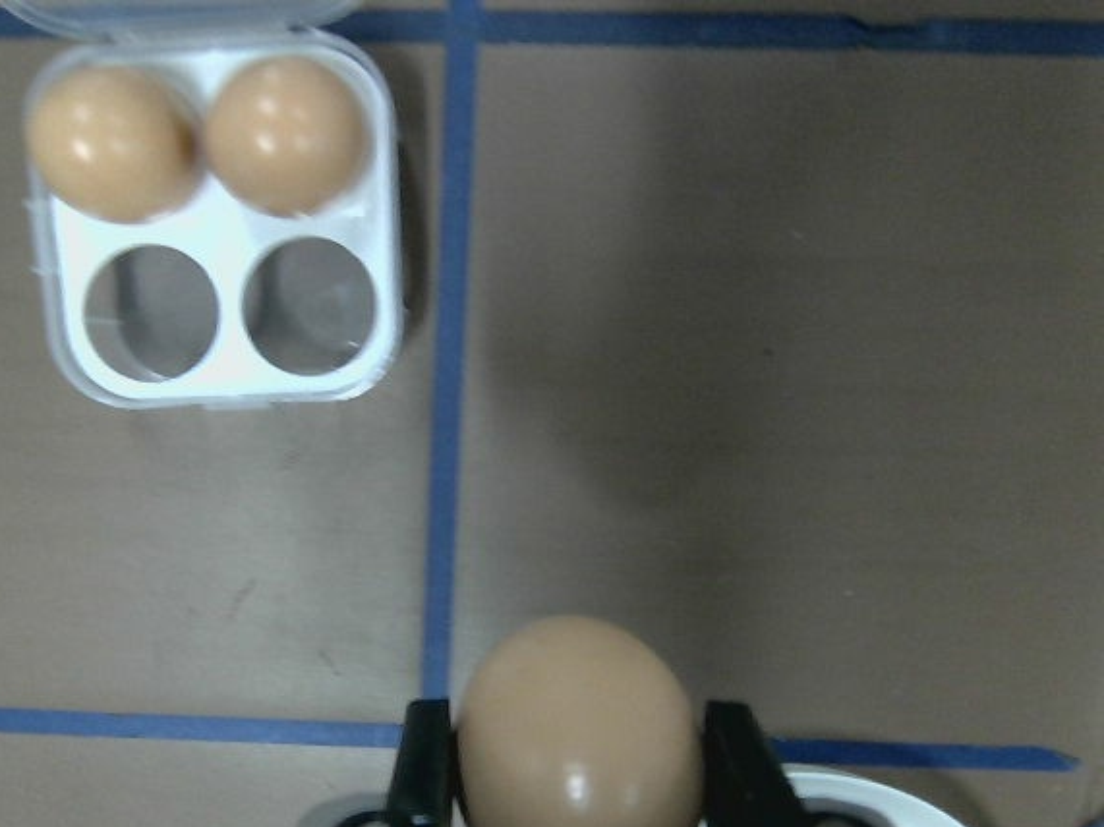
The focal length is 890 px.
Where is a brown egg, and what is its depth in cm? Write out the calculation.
Location: (582, 771)
Opposite edges: (461, 766), (700, 766)
Size in pixels = 700 - 461 = 239 px
Real size ≈ 3.7 cm
Distance = focal length * real size / size in pixels = 890 * 3.7 / 239 = 13.8 cm
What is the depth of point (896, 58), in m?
0.27
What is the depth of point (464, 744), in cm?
14.2
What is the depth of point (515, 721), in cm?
13.8
